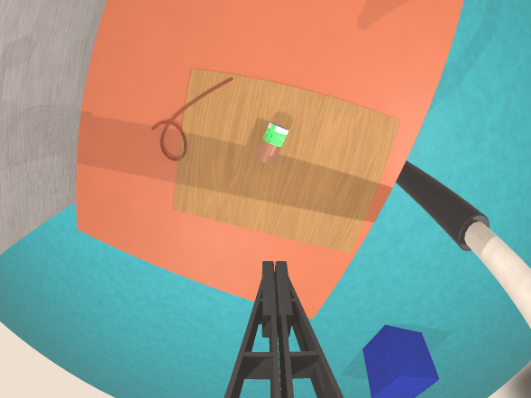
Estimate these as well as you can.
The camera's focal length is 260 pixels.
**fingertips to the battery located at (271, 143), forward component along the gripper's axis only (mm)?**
287 mm

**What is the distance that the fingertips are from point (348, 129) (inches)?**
13.3 in

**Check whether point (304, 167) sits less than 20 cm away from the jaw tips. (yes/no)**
no

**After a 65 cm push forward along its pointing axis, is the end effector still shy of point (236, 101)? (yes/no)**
no

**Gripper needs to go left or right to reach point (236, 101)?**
left

